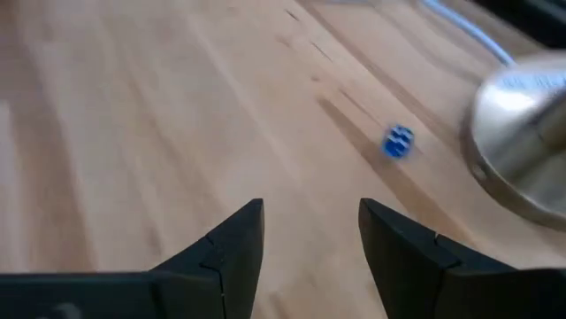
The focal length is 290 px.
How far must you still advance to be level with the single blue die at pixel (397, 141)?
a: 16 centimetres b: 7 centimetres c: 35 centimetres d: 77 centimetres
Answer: b
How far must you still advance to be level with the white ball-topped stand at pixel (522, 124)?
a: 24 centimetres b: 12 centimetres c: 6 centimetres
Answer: c
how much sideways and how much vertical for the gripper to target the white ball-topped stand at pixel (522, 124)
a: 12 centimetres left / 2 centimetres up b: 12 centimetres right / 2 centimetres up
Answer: b
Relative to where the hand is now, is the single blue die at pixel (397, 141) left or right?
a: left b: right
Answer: b
